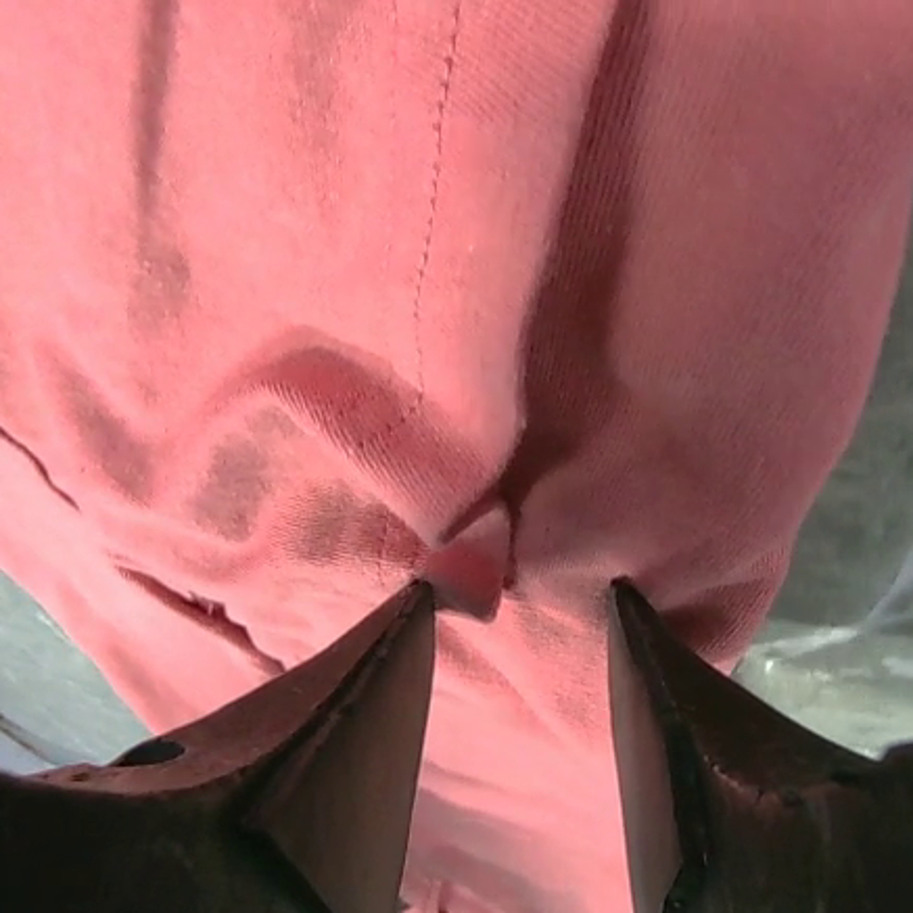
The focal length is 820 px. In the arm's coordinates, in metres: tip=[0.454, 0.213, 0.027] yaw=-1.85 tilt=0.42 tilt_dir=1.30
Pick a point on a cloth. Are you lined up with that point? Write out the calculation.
Cloth: at (264, 301)
Where the gripper would land: (518, 599)
Offset right in the image ≈ -0.042 m
Offset up in the image ≈ 0.051 m
Image right, in the arm's axes = (cos(yaw), sin(yaw)) = (cos(-1.85), sin(-1.85)) = (-0.276, -0.961)
Image up, in the arm's axes = (-sin(yaw), cos(yaw)) = (0.961, -0.276)
Move = offset right * image right + offset up * image up = -0.042 * (-0.276, -0.961) + 0.051 * (0.961, -0.276) = (0.061, 0.026) m
New position = tip + move = (0.454, 0.213) + (0.061, 0.026) = (0.515, 0.239) m
Length of the move = sqrt(0.061^2 + 0.026^2) = 0.066 m
Lined up (within 0.02 m)? 0.066 >= 0.02, so no
